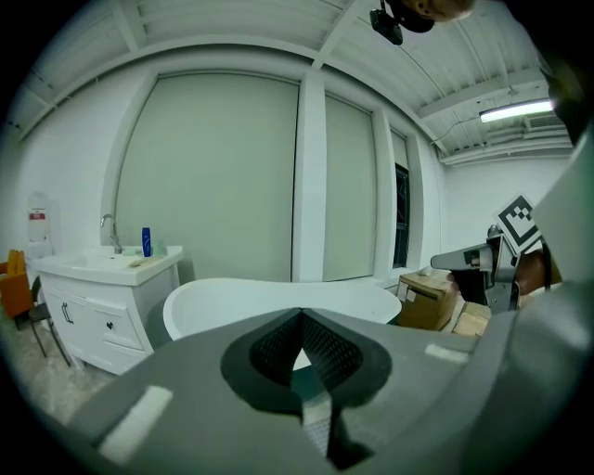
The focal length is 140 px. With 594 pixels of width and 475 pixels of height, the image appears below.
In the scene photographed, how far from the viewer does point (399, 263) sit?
1.825 metres

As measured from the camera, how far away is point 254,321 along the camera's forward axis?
0.083 metres

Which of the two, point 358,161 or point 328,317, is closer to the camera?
point 328,317

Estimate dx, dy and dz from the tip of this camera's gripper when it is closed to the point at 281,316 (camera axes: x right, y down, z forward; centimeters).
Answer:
(-2.0, 0.5, -1.7)

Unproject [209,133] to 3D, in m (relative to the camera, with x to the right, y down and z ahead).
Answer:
(-0.710, -0.829, 0.860)

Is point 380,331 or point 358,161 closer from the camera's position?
point 380,331

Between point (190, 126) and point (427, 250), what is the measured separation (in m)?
3.138

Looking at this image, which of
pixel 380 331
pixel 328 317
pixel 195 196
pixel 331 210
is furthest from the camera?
pixel 331 210

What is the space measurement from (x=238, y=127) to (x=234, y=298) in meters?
1.291

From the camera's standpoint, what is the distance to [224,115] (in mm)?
879

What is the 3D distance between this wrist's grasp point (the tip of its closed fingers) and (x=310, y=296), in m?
0.922

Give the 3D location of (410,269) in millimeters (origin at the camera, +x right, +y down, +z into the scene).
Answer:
(1652, 488, 1705)

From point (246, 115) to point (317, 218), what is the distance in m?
1.090

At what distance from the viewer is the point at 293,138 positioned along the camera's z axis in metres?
1.102

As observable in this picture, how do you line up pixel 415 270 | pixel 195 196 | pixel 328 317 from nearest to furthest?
1. pixel 328 317
2. pixel 195 196
3. pixel 415 270

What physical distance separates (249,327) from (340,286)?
1085 millimetres

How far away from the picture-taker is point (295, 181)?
111.0 cm

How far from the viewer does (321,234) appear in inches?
42.83

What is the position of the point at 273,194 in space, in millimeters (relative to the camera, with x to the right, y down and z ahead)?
(-196, -335, 1080)

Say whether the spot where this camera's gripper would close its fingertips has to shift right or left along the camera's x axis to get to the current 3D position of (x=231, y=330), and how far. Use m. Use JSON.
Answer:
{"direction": "left", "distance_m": 0.047}

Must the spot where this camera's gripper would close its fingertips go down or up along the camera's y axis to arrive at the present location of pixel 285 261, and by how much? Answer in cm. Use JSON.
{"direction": "down", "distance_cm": 15.3}

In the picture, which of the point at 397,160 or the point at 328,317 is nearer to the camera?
the point at 328,317

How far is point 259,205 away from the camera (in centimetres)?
104.7

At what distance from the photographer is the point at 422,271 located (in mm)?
1152

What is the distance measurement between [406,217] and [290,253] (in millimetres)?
1810

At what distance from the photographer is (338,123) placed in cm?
120.6

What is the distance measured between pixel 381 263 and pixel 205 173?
1.857m
